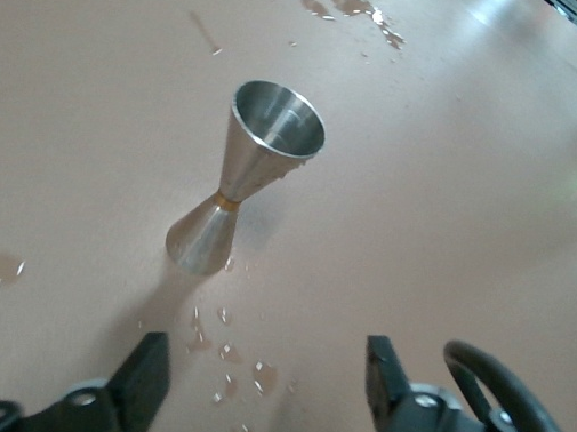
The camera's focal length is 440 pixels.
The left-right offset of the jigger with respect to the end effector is 11 mm left.
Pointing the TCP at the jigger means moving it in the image up.
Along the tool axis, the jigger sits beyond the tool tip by 47 mm.
